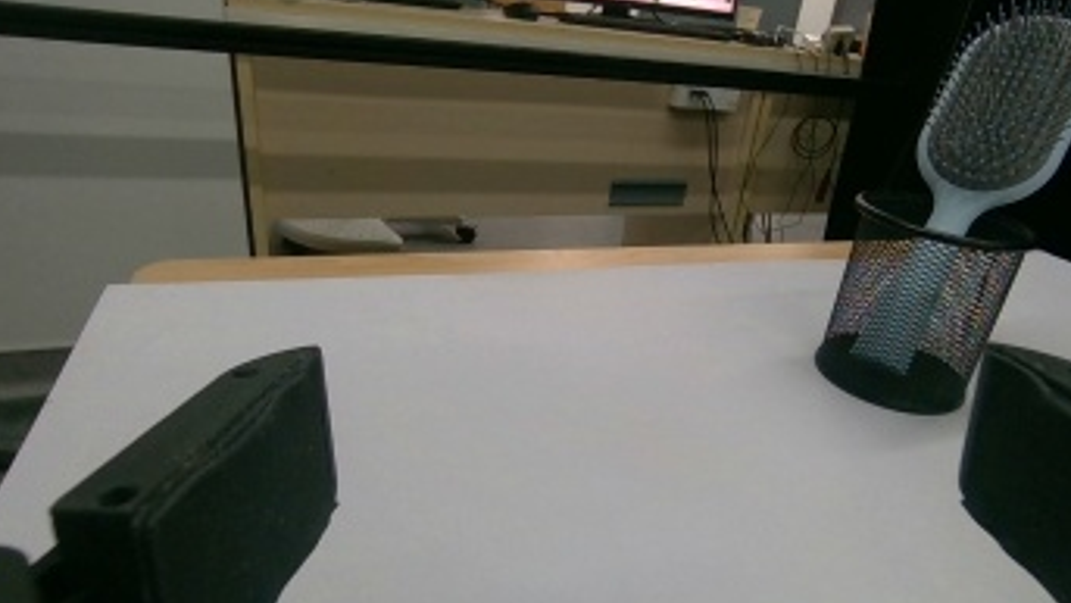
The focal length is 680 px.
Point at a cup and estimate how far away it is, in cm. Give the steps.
Position in the image: (928, 279)
Edges: (896, 406), (940, 237)
Apparent size = sqrt((940 - 896)**2 + (406 - 237)**2) = 175 px
Actual size ~ 9.2 cm
Depth = focal length * actual size / apparent size = 680 * 9.2 / 175 = 35.7 cm
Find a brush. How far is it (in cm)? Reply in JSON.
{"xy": [1019, 89], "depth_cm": 36.3}
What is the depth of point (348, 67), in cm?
130.1
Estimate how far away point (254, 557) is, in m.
0.07
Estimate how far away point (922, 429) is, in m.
0.34
